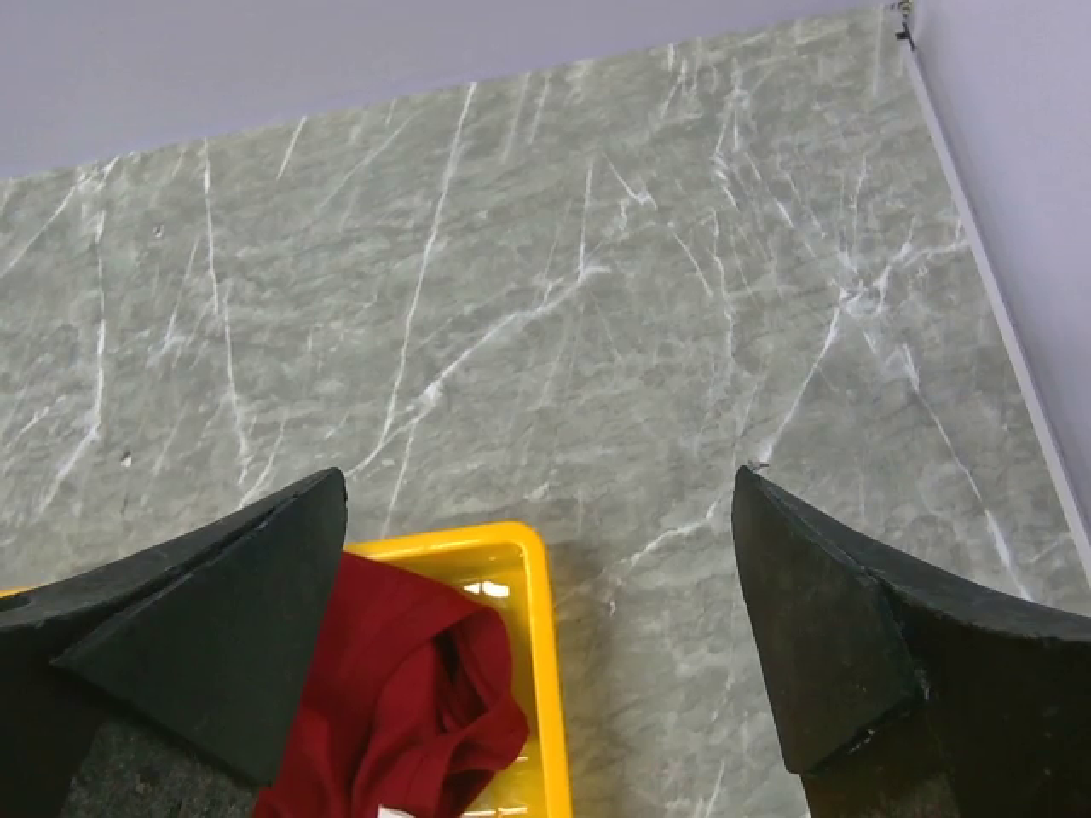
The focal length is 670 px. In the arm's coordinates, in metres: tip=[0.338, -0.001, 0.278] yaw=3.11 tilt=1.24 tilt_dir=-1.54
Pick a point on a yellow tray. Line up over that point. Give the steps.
Yellow tray: at (498, 563)
Where the gripper would land: (632, 596)
Error right in the picture ≈ -0.078 m
Error up in the picture ≈ 0.018 m
Picture right, in the arm's axes = (cos(yaw), sin(yaw)) = (cos(3.11), sin(3.11)) = (-1.000, 0.032)
Picture up, in the arm's axes = (-sin(yaw), cos(yaw)) = (-0.032, -1.000)
Move = error right × picture right + error up × picture up = -0.078 × (-1.000, 0.032) + 0.018 × (-0.032, -1.000) = (0.077, -0.020) m
Goal = tip + move = (0.338, -0.001) + (0.077, -0.020) = (0.415, -0.021) m
Length of the move = √(0.077² + (-0.020)²) = 0.080 m
Lined up before moving (within 0.02 m)? 0.080 ≥ 0.02, so no
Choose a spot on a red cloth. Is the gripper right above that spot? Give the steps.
Red cloth: at (406, 723)
Where the gripper would land: (632, 596)
Error right in the picture ≈ -0.117 m
Error up in the picture ≈ -0.069 m
Picture right, in the arm's axes = (cos(yaw), sin(yaw)) = (cos(3.11), sin(3.11)) = (-1.000, 0.032)
Picture up, in the arm's axes = (-sin(yaw), cos(yaw)) = (-0.032, -1.000)
Move = error right × picture right + error up × picture up = -0.117 × (-1.000, 0.032) + (-0.069) × (-0.032, -1.000) = (0.119, 0.065) m
Goal = tip + move = (0.338, -0.001) + (0.119, 0.065) = (0.457, 0.064) m
Length of the move = √(0.119² + 0.065²) = 0.136 m
Lined up (within 0.02 m)? 0.136 ≥ 0.02, so no
